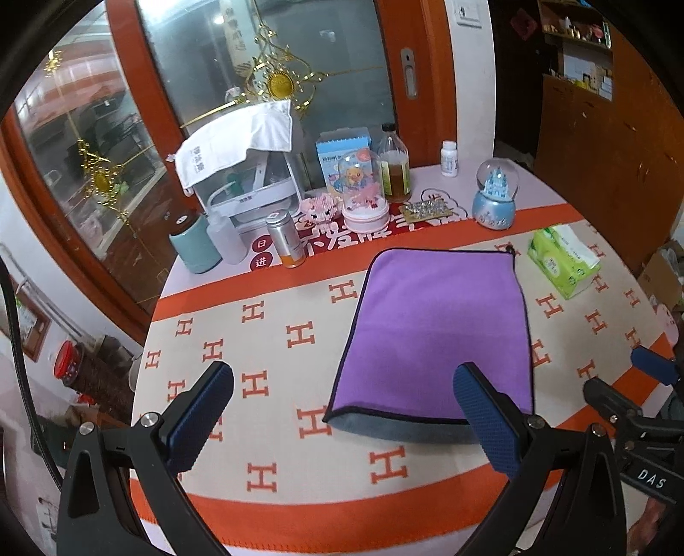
Of the two, the table located at (257,471) and the purple towel located at (436,325), the farther is the purple towel.
Side to side, the width of the can located at (287,240) is about 0.05 m.
The camera sees the can located at (287,240) at a depth of 0.49 m.
The teal cup located at (193,244) has a depth from the camera of 0.54 m.
